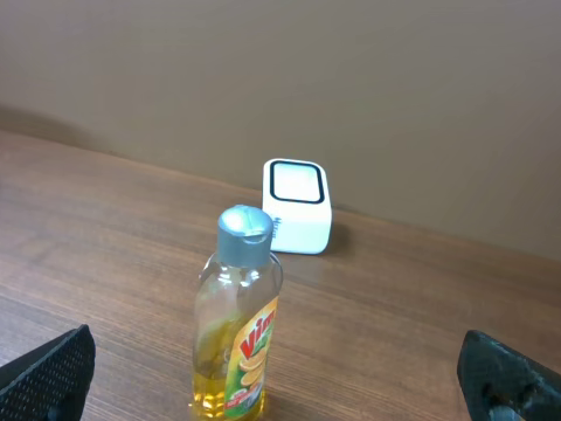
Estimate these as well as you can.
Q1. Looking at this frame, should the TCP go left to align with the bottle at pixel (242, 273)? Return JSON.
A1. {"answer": true}

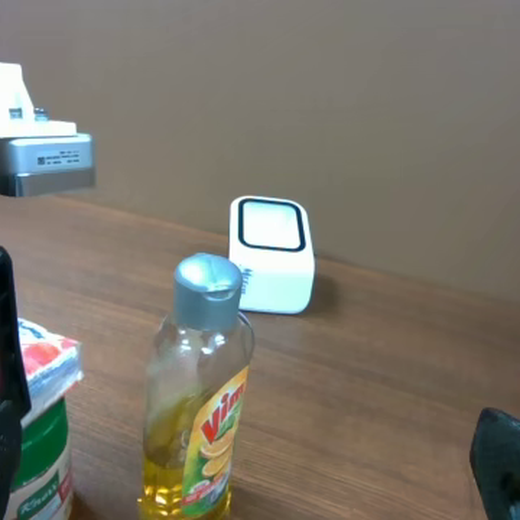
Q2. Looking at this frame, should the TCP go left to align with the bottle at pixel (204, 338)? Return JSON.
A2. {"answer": true}

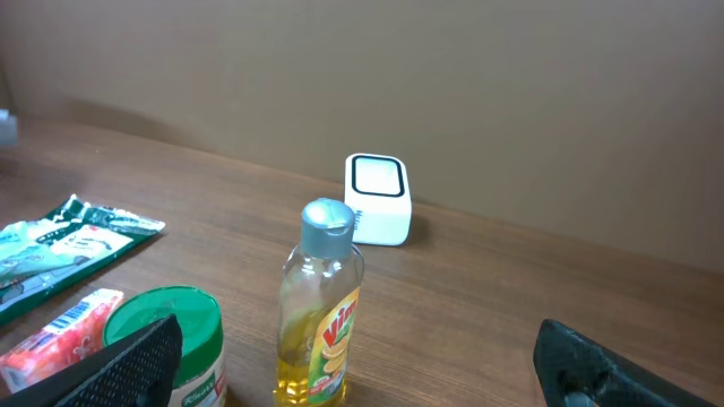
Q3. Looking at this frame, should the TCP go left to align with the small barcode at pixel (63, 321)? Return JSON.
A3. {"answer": true}

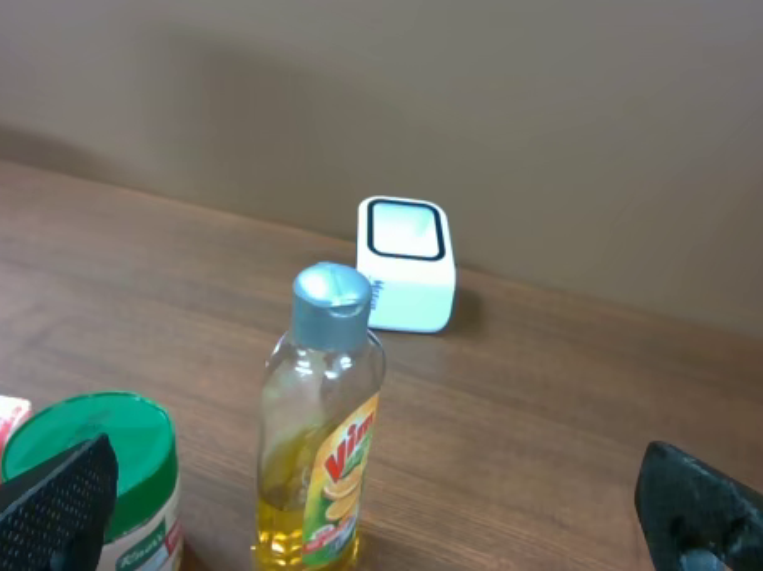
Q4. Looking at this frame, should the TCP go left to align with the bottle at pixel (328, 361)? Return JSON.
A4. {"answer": true}

